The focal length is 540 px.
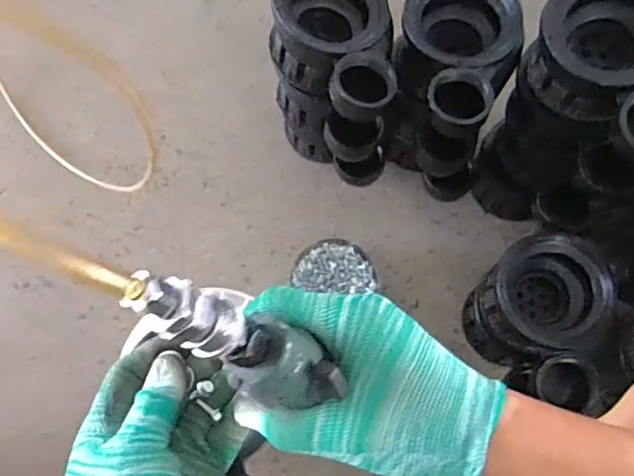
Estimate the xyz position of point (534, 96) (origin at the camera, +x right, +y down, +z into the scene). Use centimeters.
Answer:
(25.8, -16.5, 65.8)

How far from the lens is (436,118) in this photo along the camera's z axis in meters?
0.648

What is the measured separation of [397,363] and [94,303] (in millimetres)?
667

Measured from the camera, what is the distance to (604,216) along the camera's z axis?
796 millimetres

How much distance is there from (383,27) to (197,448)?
56.1 centimetres

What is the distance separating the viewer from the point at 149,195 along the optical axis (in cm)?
86.7

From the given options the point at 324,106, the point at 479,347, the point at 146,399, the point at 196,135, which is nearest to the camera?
the point at 146,399

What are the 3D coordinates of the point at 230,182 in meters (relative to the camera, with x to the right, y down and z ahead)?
(-0.139, -0.087, 0.878)

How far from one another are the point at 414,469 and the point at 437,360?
5.3 centimetres

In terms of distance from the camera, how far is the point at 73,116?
0.919 metres

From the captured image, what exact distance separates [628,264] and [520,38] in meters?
0.351

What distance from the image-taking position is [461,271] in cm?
84.2

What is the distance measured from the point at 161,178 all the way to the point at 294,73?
0.302 metres

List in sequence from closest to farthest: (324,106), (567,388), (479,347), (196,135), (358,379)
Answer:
(358,379), (567,388), (324,106), (479,347), (196,135)

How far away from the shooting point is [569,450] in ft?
0.808

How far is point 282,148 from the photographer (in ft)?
2.934

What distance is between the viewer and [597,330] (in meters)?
0.639

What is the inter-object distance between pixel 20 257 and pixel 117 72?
359 mm

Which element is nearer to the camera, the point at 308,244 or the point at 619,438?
the point at 619,438

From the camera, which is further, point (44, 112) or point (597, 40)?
point (44, 112)

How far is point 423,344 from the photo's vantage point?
10.55 inches

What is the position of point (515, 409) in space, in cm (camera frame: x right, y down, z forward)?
(9.8, 8.5, 26.1)
